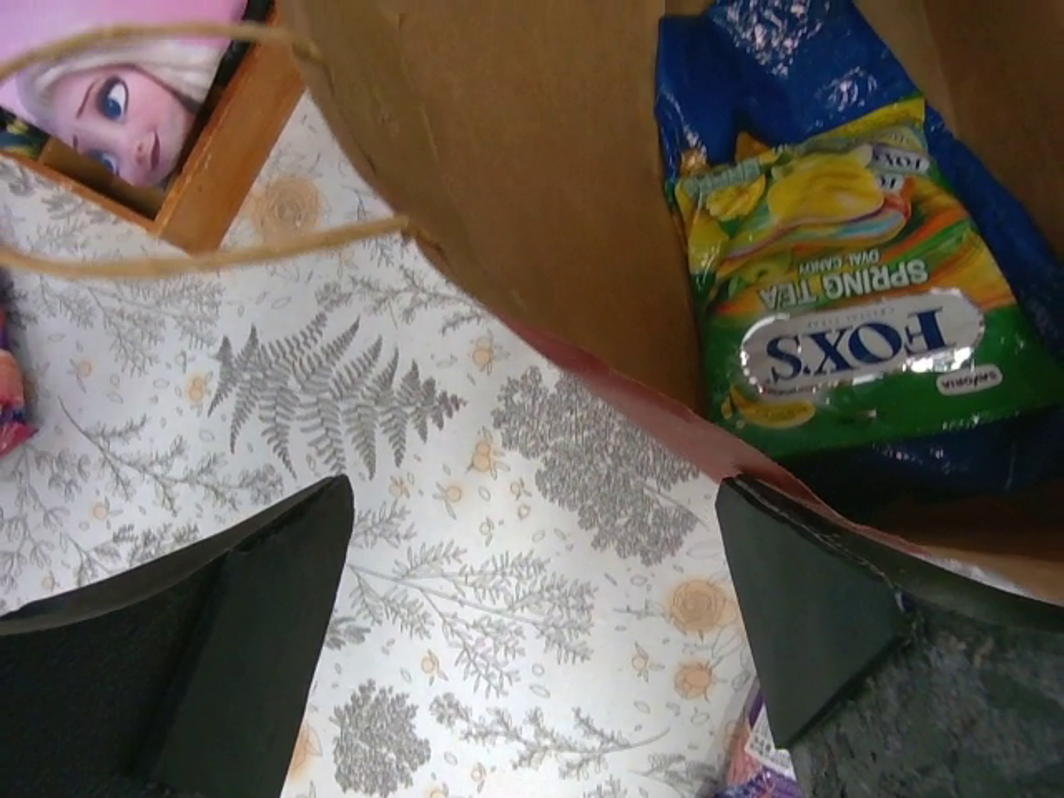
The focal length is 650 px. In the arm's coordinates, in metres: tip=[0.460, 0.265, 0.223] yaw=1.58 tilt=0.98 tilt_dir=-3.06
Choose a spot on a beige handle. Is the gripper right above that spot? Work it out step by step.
Beige handle: pixel (268, 34)
Going straight down, the gripper lands at: (584, 479)
Error right in the picture: about -0.167 m
Error up in the picture: about 0.243 m
Picture right, in the arm's axes = (cos(yaw), sin(yaw)) = (cos(1.58), sin(1.58)) = (-0.009, 1.000)
Picture up, in the arm's axes = (-sin(yaw), cos(yaw)) = (-1.000, -0.009)
Move = error right * picture right + error up * picture up = -0.167 * (-0.009, 1.000) + 0.243 * (-1.000, -0.009) = (-0.241, -0.169) m
New position = tip + move = (0.460, 0.265) + (-0.241, -0.169) = (0.219, 0.096) m
Length of the move = sqrt((-0.241)^2 + (-0.169)^2) = 0.294 m
Lined up (within 0.02 m)? 0.294 >= 0.02, so no
